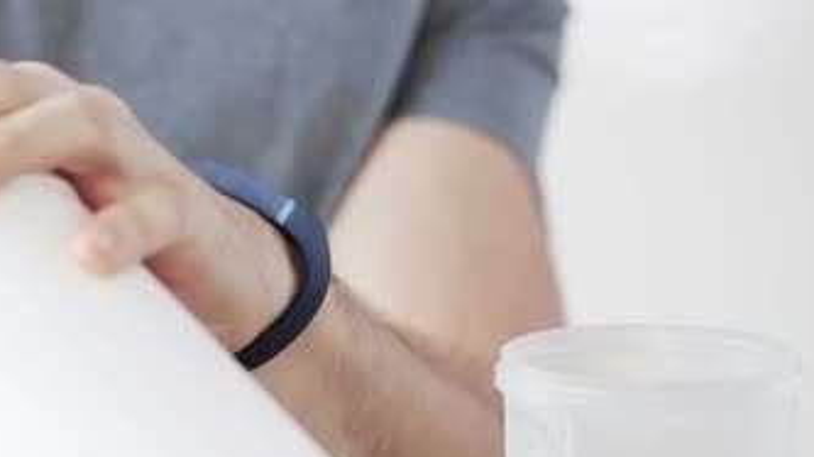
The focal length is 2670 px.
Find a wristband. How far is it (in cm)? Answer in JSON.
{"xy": [304, 262], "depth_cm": 94.5}
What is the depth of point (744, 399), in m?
0.823
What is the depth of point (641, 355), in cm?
87.5
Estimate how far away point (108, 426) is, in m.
0.737
